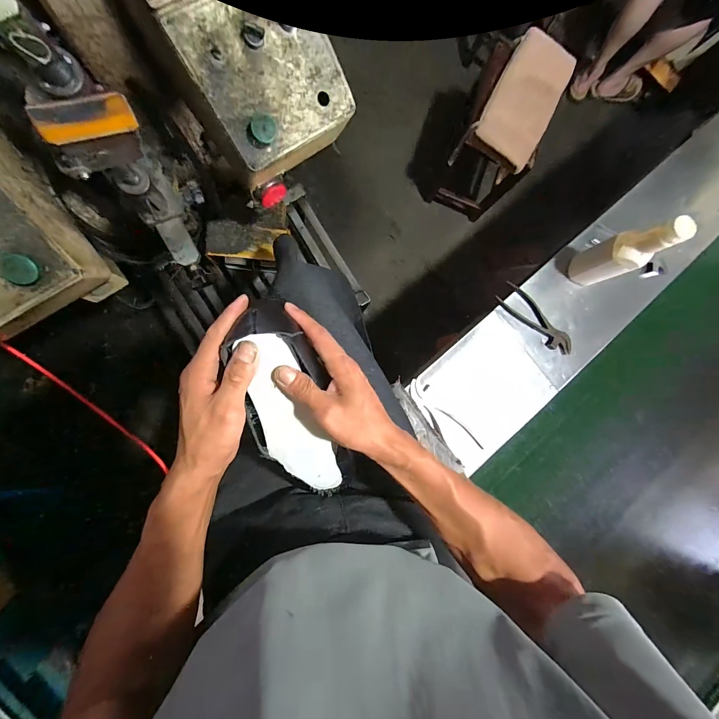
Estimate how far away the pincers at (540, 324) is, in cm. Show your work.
Endpoints: (498, 296), (567, 355)
Physical size ~ 18.9 cm
Apparent size = sqrt((567 - 498)**2 + (355 - 296)**2) = 91 px
Focal length ~ 320 px
Distance = focal length * physical size / apparent size = 320 * 18.9 / 91 = 66.5 cm
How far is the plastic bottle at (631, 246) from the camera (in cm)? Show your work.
Endpoints: (566, 273), (697, 227)
Physical size ~ 25.5 cm
Apparent size = sqrt((697 - 566)**2 + (273 - 227)**2) = 139 px
Distance = focal length * physical size / apparent size = 320 * 25.5 / 139 = 58.7 cm
